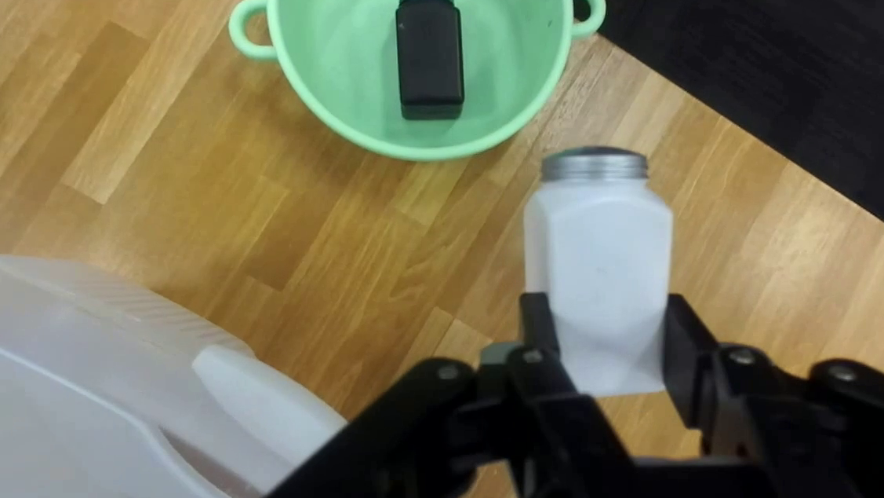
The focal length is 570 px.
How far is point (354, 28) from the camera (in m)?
0.344
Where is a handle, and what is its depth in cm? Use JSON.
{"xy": [252, 5], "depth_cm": 29.5}
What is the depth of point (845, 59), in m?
1.260
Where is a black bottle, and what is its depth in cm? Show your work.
Location: (430, 46)
Edges: (397, 54), (461, 50)
Apparent size = sqrt((461 - 397)^2 + (54 - 50)^2) = 64 px
Real size: about 3.4 cm
Depth = focal length * real size / apparent size = 570 * 3.4 / 64 = 30.3 cm
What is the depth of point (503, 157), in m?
0.356
